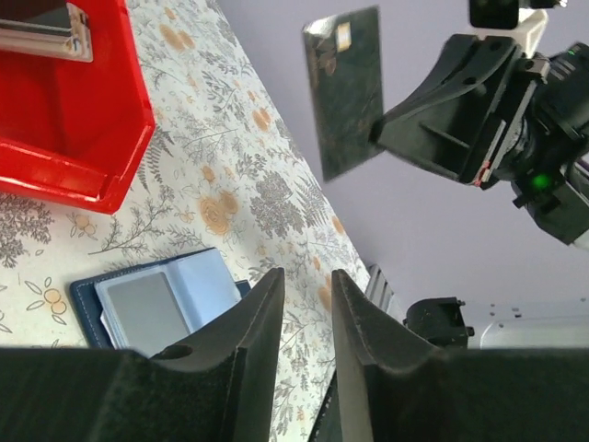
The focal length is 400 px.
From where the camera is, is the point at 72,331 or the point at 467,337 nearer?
the point at 72,331

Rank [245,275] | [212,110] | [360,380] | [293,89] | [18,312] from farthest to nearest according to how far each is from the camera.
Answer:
[293,89] → [212,110] → [245,275] → [18,312] → [360,380]

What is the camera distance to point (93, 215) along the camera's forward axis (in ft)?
0.957

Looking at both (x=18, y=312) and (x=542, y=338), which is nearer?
(x=18, y=312)

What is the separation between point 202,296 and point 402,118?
0.670 ft

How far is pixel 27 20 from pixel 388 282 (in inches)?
29.22

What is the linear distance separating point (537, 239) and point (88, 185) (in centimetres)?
76.4

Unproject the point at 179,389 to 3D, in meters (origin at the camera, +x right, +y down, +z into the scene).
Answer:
(-0.013, 0.019, 0.045)

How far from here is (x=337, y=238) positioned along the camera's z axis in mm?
715

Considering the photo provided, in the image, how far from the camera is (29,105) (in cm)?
28.8

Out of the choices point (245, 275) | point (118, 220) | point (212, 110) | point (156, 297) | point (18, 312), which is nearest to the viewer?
point (18, 312)

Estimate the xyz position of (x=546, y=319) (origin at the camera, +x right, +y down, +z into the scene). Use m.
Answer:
(0.302, 0.118, 0.455)

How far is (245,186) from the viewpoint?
51.0cm

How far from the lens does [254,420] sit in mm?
81

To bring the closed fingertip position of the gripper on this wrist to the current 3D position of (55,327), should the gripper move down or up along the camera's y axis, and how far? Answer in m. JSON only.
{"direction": "down", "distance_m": 0.041}

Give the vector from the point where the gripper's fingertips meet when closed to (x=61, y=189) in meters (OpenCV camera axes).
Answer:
(-0.144, -0.039, 0.093)

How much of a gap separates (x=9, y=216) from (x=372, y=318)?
240mm

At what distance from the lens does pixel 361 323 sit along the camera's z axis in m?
0.090

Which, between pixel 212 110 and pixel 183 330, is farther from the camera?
pixel 212 110

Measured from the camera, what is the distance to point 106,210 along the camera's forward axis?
0.878 ft

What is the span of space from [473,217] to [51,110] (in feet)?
2.307

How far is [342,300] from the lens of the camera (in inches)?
4.24

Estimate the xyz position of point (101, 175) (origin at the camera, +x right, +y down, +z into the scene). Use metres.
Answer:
(-0.122, -0.029, 0.257)

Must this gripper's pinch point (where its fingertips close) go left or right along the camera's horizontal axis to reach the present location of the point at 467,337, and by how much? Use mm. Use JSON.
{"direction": "right", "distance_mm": 202}

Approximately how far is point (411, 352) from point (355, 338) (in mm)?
14

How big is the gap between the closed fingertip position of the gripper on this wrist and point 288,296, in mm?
332

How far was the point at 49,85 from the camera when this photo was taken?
31.0 cm
